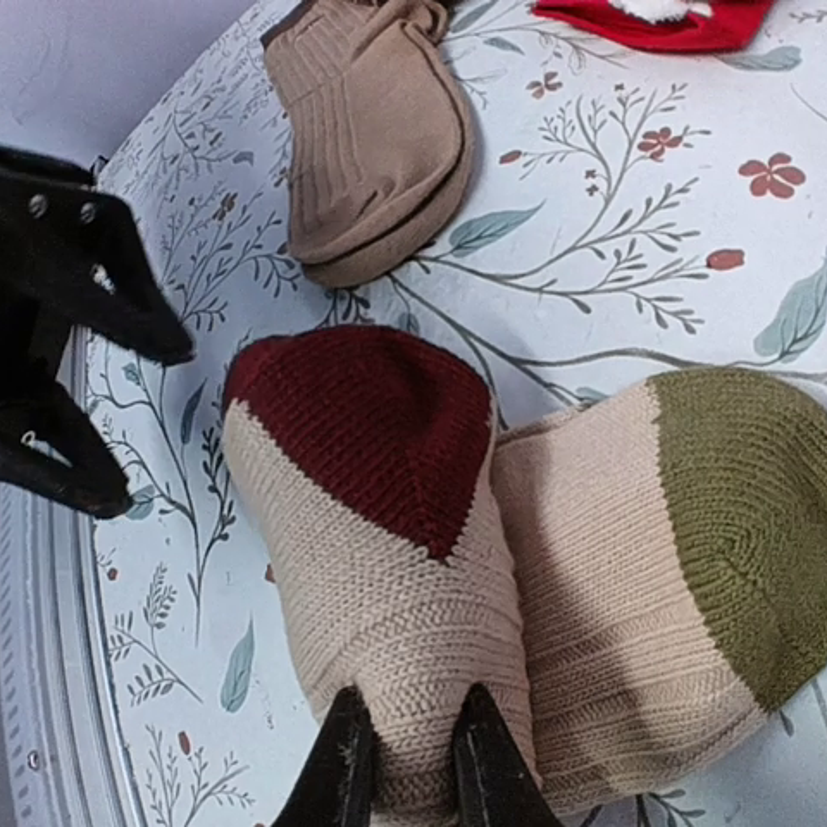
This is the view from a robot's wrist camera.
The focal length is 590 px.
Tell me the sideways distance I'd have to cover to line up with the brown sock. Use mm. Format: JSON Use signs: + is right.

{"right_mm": -15}

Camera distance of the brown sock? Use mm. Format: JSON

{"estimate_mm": 217}

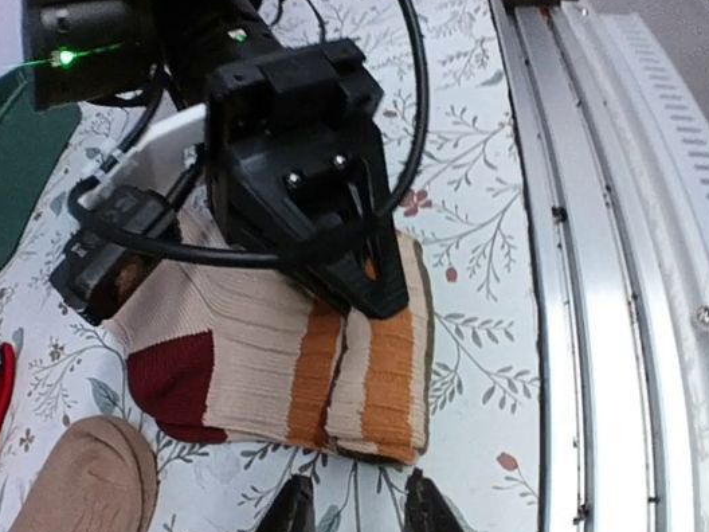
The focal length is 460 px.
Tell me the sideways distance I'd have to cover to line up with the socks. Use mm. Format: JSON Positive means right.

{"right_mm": -40}

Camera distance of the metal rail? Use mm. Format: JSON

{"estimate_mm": 181}

